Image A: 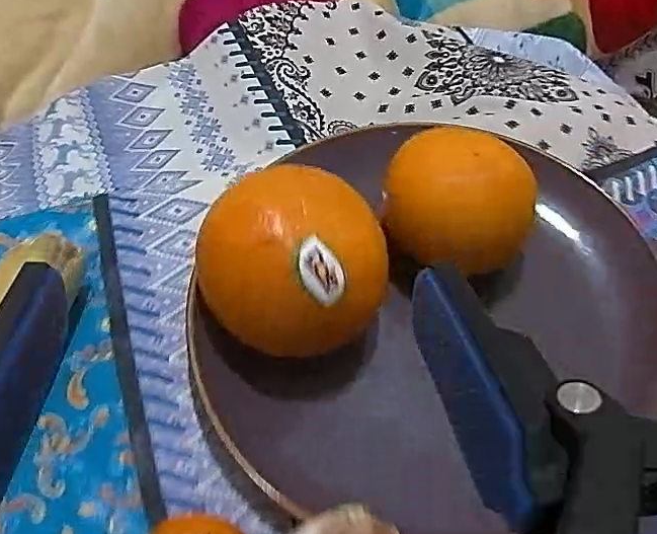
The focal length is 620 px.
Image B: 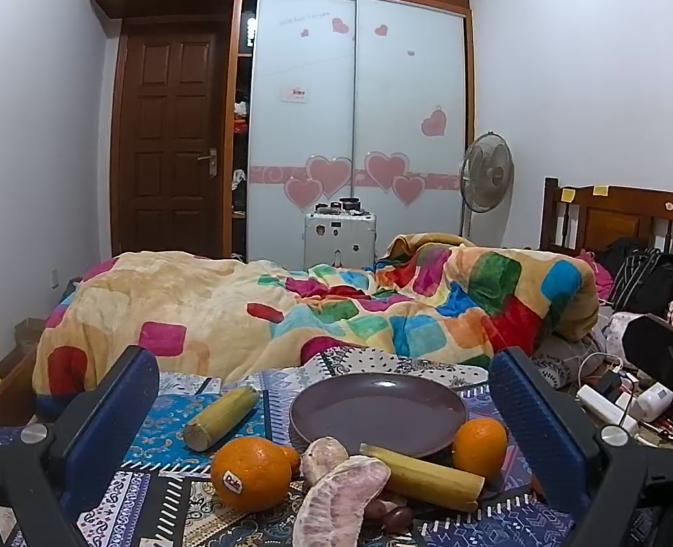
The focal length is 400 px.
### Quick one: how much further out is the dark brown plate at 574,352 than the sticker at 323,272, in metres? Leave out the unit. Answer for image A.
0.050

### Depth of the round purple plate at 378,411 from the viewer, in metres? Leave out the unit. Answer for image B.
0.449

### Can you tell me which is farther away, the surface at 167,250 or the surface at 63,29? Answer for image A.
surface at 63,29

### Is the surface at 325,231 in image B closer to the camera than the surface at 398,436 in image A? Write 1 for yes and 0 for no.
0

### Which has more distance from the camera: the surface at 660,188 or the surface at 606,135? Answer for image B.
surface at 606,135

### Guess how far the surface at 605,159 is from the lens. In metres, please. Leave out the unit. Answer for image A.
0.312

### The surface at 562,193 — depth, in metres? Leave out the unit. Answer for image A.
0.278

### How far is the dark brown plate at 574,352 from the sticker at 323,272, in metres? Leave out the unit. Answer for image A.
0.120

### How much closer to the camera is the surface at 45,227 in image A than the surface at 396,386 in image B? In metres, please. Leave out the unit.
0.242

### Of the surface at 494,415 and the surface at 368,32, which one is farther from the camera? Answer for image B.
surface at 368,32

